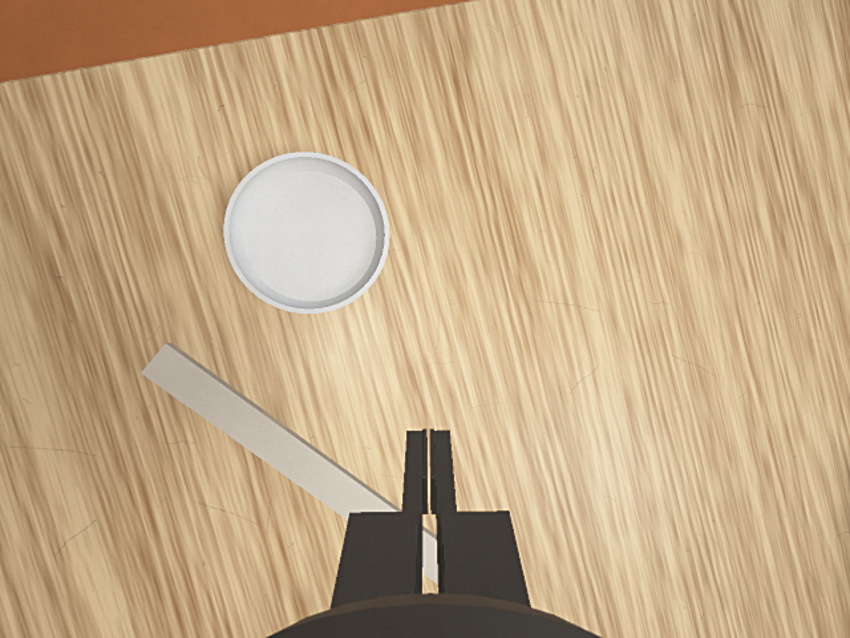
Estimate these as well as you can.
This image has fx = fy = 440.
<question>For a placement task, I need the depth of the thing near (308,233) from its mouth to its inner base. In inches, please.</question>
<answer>~0.3 in</answer>
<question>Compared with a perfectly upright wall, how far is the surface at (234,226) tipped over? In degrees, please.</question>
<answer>~26°</answer>
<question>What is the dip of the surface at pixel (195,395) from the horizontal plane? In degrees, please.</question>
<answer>~0°</answer>
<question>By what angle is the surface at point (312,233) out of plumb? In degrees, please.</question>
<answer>~90°</answer>
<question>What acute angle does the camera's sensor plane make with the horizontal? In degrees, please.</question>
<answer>~8°</answer>
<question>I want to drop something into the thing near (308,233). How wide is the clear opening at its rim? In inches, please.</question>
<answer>~2.3 in</answer>
